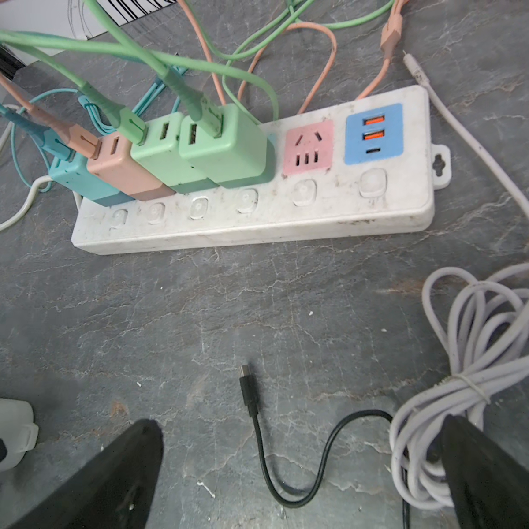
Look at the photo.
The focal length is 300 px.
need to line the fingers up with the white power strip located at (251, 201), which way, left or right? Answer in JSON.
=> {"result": "left"}
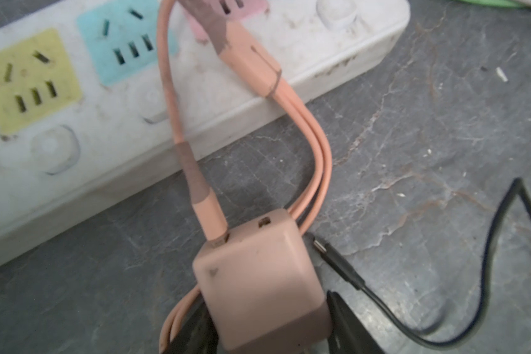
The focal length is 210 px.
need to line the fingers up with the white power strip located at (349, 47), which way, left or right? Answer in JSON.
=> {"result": "right"}
